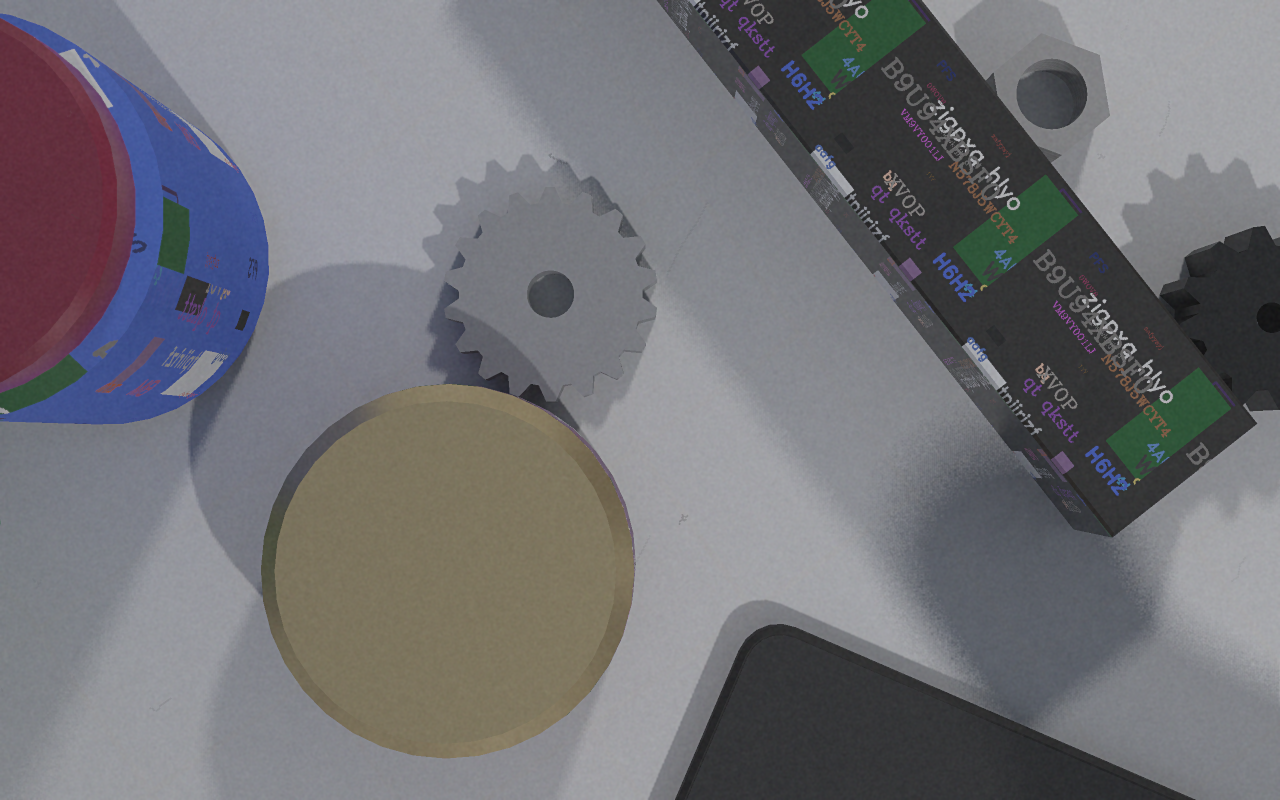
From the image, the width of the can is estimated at 84 millimeters.
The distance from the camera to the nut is 415 millimeters.
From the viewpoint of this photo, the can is 387 millimeters away.
